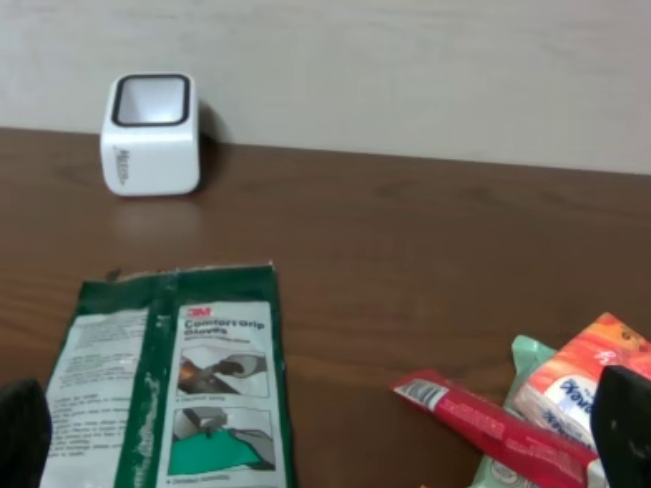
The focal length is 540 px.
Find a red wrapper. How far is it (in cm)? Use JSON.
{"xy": [545, 457], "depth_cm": 24.3}
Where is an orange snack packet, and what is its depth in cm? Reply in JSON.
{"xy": [553, 399], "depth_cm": 25.4}
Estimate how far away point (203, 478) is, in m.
0.255
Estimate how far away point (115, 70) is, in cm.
61.6
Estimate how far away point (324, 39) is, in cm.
56.5
